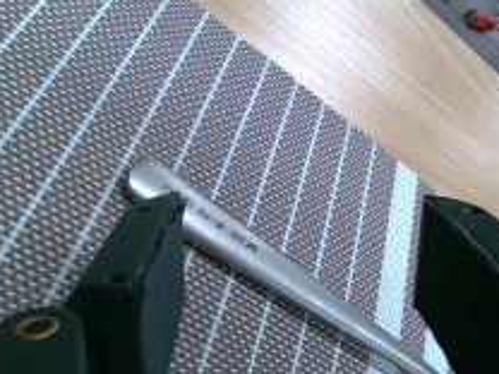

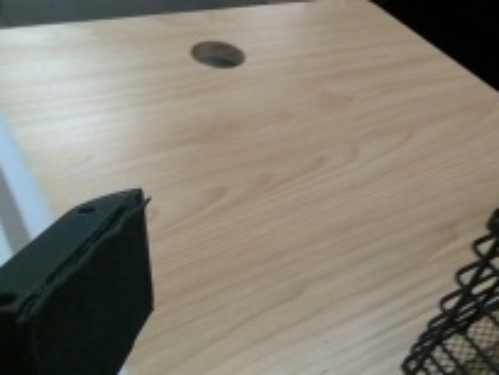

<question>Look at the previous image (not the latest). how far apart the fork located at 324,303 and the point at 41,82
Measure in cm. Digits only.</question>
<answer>9.7</answer>
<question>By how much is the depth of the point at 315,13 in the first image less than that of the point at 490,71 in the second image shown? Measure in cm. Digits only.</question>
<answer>112.2</answer>
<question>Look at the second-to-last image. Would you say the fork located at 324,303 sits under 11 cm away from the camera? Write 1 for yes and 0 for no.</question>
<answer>0</answer>
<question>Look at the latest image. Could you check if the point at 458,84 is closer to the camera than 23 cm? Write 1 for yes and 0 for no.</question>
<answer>0</answer>
